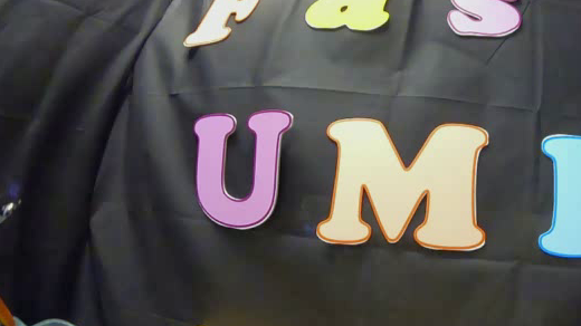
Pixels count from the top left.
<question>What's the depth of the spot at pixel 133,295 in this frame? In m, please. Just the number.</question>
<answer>1.033</answer>
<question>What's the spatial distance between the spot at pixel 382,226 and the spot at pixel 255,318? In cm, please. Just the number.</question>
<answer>43.8</answer>
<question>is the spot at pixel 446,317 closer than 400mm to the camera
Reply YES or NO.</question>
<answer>NO</answer>
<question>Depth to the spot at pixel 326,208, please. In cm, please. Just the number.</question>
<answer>81.8</answer>
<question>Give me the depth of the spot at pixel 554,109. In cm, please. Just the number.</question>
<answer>69.9</answer>
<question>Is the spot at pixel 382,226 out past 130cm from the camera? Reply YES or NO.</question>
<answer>NO</answer>
